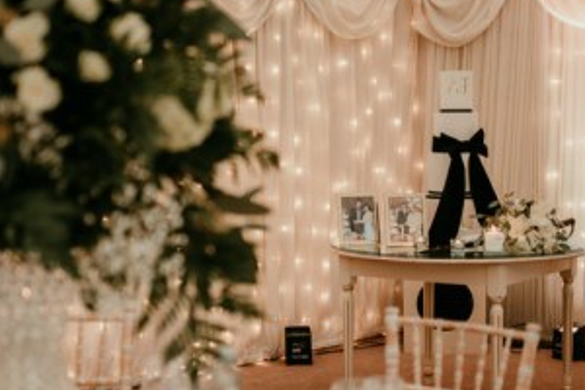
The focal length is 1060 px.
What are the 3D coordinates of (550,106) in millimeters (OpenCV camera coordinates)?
(1706, -585, 7023)

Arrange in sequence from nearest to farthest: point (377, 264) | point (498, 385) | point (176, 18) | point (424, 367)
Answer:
point (176, 18), point (498, 385), point (377, 264), point (424, 367)

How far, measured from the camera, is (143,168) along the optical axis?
1.43m

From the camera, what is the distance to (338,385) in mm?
1957

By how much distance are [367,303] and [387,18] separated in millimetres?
1947

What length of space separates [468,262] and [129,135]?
377 centimetres

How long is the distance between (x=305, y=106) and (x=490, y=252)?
2.14 meters

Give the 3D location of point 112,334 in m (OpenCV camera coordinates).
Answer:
(-0.93, 0.72, 5.44)

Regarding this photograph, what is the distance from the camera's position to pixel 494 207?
570 centimetres

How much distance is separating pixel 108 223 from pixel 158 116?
0.62ft

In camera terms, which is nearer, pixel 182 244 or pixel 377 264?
pixel 182 244

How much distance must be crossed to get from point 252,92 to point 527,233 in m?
3.87

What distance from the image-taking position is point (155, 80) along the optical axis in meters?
1.36

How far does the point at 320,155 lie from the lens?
6977 millimetres

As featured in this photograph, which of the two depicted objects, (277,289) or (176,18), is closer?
(176,18)

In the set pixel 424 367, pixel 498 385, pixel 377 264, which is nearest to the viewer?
pixel 498 385

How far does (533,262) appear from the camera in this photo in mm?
5134

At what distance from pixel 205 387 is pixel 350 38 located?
17.7 ft

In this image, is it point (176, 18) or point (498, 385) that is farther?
point (498, 385)

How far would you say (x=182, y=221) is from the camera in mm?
1495

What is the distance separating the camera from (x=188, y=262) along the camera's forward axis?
4.89 ft

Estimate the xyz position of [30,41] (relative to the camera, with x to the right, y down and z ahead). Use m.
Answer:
(-0.32, -0.19, 1.30)

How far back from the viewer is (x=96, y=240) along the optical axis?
1421mm
